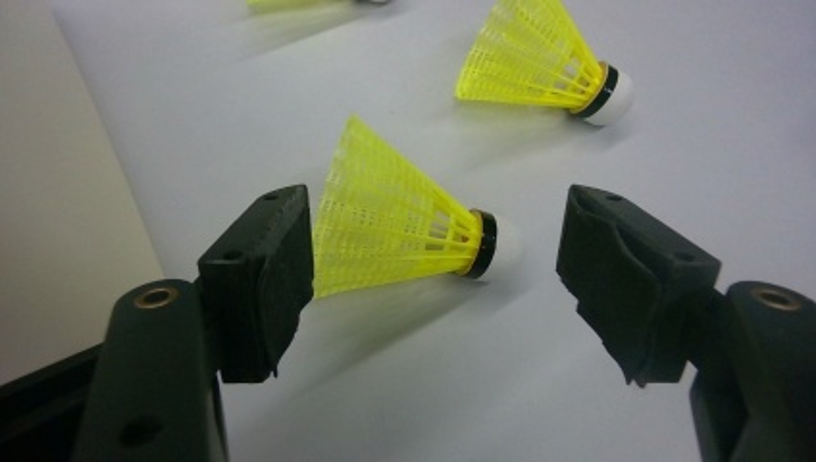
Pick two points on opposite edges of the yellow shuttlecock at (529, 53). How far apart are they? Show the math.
True size ≈ 6.9 cm
Edge pixels: (476, 43), (616, 70)
Size in pixels = √((616 − 476)² + (70 − 43)²) = 143 px
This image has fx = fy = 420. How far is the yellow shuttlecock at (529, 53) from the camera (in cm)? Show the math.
Distance from the camera = focal length × true size / size in pixels = 420 × 6.9 / 143 = 20.3 cm
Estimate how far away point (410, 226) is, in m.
0.145
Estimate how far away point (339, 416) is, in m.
0.148
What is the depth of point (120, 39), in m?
0.213
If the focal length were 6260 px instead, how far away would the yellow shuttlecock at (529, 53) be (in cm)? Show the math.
Distance from the camera = focal length × true size / size in pixels = 6260 × 6.9 / 143 = 302.1 cm
